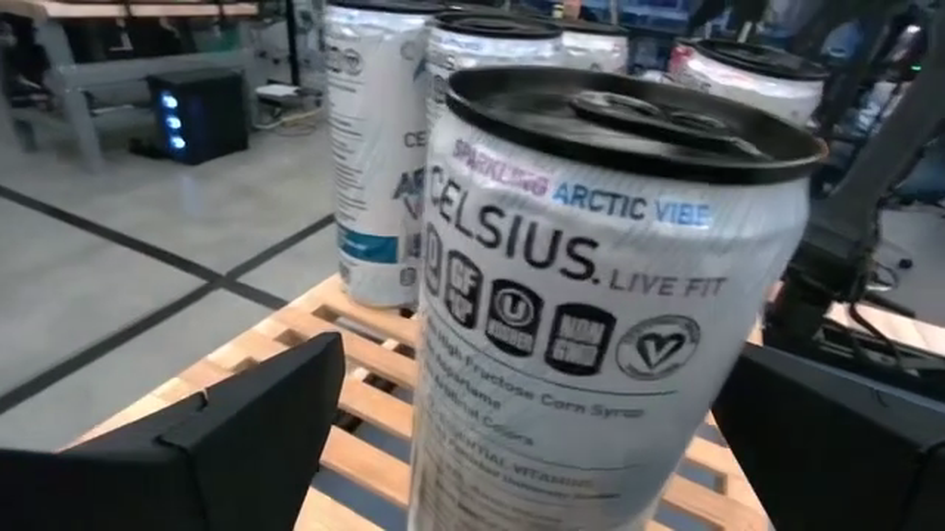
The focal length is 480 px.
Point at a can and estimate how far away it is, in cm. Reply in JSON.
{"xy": [600, 295], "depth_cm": 5.5}
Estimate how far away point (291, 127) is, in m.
3.468
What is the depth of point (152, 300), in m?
1.710
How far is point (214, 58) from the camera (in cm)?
293.2
